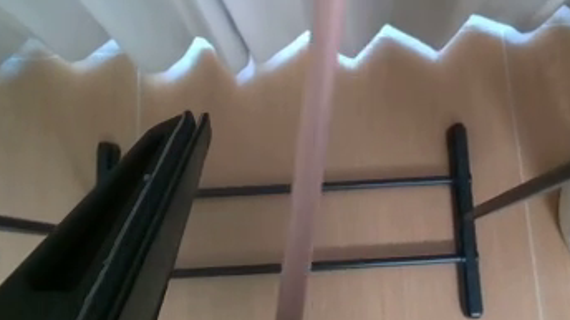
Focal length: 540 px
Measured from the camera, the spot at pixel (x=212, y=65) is 124.1 cm away.
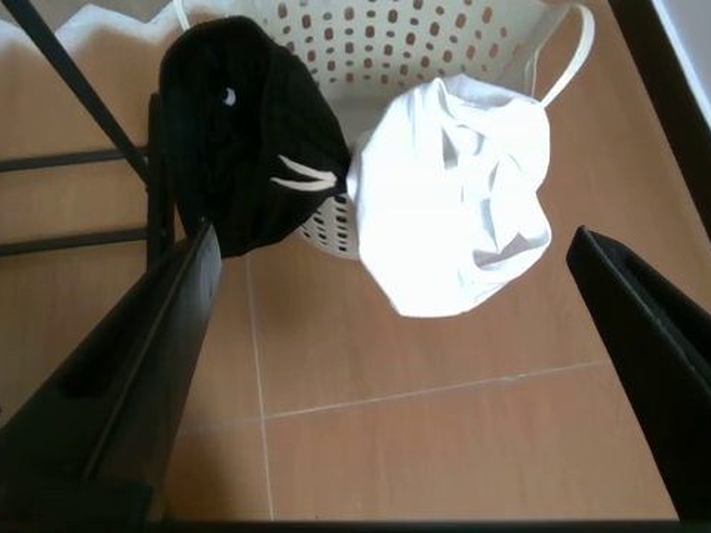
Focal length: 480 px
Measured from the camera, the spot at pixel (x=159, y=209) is 80.6 cm away.
